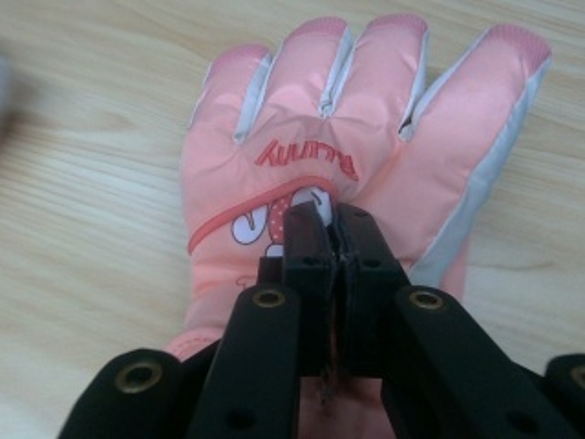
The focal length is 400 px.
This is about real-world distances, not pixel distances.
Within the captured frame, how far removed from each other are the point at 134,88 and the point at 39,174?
0.185 ft

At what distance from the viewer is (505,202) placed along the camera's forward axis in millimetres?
166

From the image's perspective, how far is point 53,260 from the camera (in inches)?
5.75

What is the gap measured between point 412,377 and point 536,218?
131 mm

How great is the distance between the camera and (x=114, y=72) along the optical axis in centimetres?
18.5

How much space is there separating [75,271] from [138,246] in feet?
0.08

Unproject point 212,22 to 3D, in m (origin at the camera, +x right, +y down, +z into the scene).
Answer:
(-0.041, -0.101, 0.201)

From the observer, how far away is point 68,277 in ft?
0.47

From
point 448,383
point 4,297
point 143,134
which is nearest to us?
point 448,383

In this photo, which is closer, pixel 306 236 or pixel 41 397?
pixel 306 236

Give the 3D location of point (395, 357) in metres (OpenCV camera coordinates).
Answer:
(0.018, 0.024, 0.070)

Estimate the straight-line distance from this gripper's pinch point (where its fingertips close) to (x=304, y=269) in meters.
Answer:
0.04

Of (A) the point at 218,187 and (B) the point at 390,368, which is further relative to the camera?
(A) the point at 218,187

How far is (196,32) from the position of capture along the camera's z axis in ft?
0.65

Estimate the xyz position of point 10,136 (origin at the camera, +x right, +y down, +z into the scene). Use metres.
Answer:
(-0.122, -0.036, 0.168)

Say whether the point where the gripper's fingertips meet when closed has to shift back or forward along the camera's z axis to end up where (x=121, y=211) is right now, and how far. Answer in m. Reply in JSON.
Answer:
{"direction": "forward", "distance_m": 0.043}

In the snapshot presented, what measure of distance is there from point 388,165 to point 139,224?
0.10 metres

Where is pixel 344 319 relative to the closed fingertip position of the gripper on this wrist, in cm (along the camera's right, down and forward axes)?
(0.4, 1.3, -3.5)

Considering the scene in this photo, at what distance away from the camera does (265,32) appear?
0.20 metres

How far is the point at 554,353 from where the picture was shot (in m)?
0.14

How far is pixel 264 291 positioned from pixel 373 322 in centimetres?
2.2

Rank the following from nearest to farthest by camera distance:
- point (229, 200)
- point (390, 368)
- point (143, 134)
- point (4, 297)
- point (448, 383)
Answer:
point (448, 383), point (390, 368), point (229, 200), point (4, 297), point (143, 134)

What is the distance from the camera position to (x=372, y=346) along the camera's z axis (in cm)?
7.8

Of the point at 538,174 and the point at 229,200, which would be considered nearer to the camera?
the point at 229,200

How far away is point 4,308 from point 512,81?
18.2 cm

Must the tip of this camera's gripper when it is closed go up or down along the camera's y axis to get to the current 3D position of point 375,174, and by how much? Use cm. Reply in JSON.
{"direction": "up", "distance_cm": 2.0}

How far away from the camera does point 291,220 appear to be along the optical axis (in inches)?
3.82
